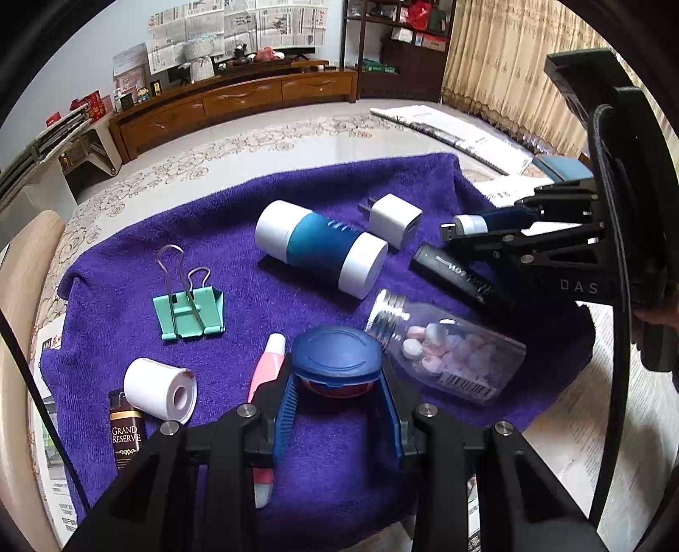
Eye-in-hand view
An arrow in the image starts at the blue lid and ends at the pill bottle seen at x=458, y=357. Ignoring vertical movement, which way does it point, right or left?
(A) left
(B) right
(B)
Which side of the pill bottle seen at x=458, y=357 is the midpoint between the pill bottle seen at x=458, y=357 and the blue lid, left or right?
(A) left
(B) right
(A)
